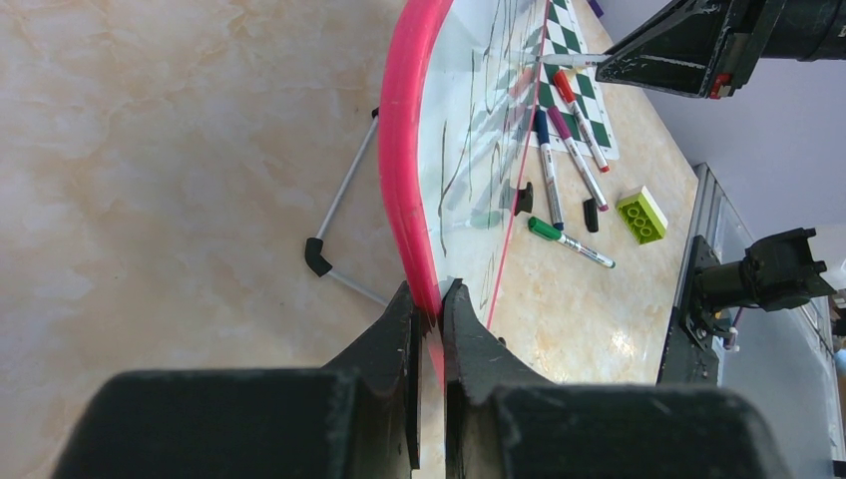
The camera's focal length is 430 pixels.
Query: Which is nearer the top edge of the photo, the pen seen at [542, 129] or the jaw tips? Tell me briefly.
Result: The pen seen at [542, 129] is nearer the top of the photo than the jaw tips.
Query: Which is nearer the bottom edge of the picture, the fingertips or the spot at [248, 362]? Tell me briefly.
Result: The spot at [248, 362] is nearer the bottom of the picture than the fingertips.
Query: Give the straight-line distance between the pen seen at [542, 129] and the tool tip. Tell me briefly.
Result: The straight-line distance between the gripper tips and the pen seen at [542, 129] is 0.388 m.
